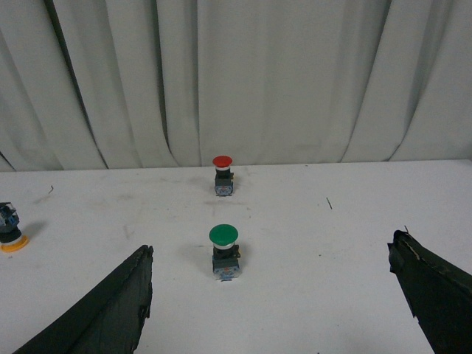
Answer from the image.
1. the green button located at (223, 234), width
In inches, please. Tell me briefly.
Something like 1.5 inches.
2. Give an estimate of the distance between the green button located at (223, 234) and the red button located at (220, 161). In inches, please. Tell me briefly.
roughly 7.4 inches
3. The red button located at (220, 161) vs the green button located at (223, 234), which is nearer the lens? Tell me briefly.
The green button, I think.
